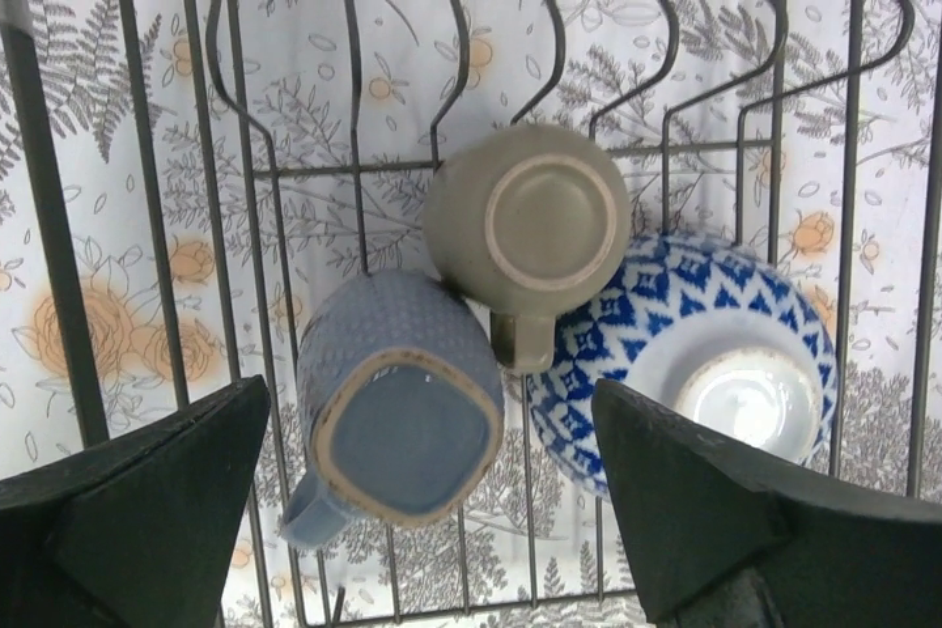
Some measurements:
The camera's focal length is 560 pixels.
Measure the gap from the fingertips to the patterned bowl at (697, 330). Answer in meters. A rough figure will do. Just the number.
0.10
